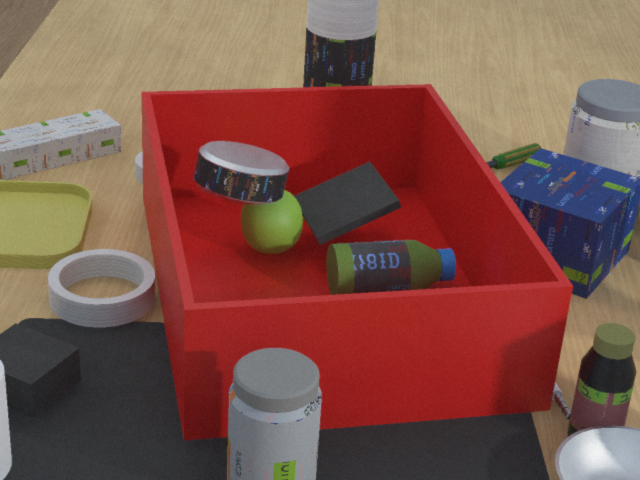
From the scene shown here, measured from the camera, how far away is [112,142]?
138.5 cm

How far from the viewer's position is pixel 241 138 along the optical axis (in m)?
1.28

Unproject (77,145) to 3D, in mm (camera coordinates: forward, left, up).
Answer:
(1359, 264, 103)

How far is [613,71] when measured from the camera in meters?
1.70

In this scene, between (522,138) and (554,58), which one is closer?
(522,138)

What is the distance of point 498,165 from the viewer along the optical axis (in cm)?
140.5

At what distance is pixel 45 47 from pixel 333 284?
0.70m

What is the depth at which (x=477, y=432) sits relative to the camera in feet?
3.26

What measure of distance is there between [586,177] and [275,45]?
24.44 inches

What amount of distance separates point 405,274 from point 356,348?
0.19 metres

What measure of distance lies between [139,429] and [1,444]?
0.377ft

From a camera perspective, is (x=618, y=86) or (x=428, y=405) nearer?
(x=428, y=405)

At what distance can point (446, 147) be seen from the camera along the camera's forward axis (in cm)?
123.7

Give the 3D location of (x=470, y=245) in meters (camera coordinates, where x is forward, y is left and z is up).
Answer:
(1.179, -0.142, -0.005)

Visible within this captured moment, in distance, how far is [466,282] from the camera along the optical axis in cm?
118.8

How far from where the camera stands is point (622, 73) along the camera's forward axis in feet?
5.56

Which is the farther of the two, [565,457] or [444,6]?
[444,6]
